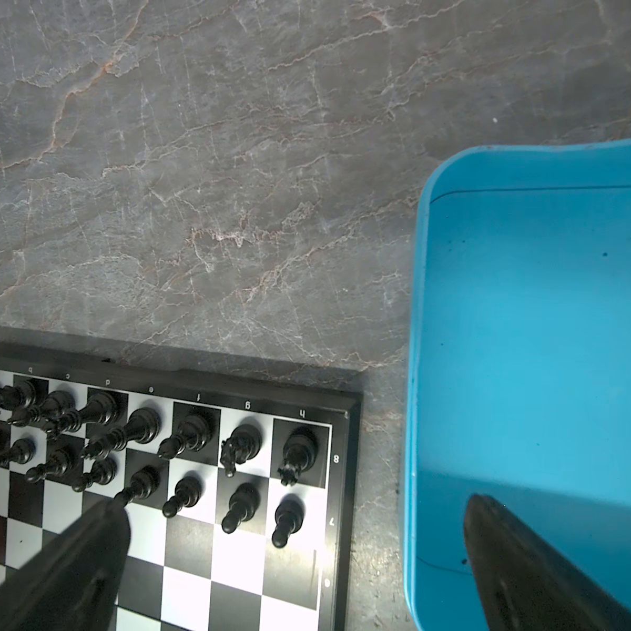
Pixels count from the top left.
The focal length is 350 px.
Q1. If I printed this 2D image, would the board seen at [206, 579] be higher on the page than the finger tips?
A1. No.

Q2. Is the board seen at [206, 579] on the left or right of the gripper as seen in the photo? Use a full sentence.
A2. Relative to the end effector, the board falls on the left.

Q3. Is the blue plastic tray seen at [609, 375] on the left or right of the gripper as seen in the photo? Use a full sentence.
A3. Relative to the end effector, the blue plastic tray falls on the right.

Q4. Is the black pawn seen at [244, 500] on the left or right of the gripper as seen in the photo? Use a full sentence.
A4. Relative to the end effector, the black pawn seen at [244, 500] falls on the left.

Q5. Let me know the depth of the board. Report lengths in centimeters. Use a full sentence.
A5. From the lens, the board is about 20.7cm away.

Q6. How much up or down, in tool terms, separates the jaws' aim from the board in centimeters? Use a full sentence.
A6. From the hand camera's perspective, the board is offset from the gripper centerline by 13.6cm down.

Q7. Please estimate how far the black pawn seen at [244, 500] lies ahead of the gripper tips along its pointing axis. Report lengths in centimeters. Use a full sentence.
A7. The forward distance from the fingertips along the gripper's pointing direction to the black pawn seen at [244, 500] is 6.9cm.

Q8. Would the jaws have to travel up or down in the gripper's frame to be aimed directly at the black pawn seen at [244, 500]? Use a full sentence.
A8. To aim directly at the black pawn seen at [244, 500], the end effector must shift, in its own frame, down.

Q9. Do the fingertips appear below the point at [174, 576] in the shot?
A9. No.

